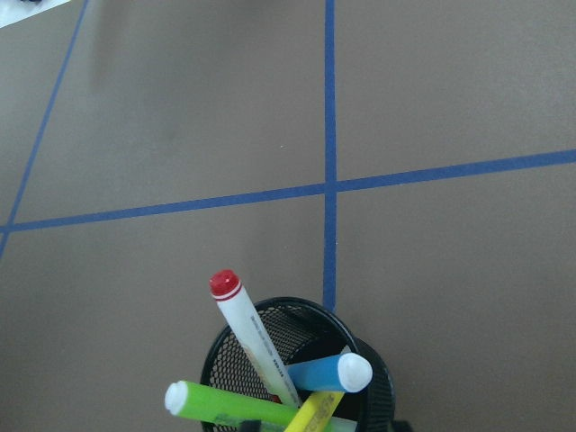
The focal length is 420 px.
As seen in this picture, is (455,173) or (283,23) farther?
(283,23)

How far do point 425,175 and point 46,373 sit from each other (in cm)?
38.3

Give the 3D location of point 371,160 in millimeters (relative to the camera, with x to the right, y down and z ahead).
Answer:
(69, -45, 346)

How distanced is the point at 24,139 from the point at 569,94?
0.618 metres

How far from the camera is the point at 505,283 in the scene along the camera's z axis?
272 mm

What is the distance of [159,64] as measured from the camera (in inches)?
20.11

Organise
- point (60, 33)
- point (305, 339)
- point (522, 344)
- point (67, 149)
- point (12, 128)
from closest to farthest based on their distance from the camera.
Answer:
point (522, 344) < point (305, 339) < point (67, 149) < point (12, 128) < point (60, 33)

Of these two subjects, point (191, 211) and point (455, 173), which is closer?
point (455, 173)

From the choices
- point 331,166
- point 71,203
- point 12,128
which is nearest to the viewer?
point 331,166

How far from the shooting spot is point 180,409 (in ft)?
0.591

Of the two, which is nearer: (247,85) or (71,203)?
(247,85)

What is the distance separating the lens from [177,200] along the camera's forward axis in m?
0.410

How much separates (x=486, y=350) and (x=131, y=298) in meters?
0.295

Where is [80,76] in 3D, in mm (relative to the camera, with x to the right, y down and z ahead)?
(-285, -190, 569)

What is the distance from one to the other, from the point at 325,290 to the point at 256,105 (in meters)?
0.207

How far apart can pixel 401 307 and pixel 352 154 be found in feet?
0.444

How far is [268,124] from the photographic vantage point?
405 mm

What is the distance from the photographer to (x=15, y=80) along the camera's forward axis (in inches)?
25.01

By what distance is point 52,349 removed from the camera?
39.5 centimetres

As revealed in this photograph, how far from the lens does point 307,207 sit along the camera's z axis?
35.1 cm

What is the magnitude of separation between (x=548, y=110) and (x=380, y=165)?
5.01 inches

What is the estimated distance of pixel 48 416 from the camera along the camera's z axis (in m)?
0.366

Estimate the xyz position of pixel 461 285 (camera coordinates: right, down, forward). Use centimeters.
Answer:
(11.7, 4.8, 28.1)
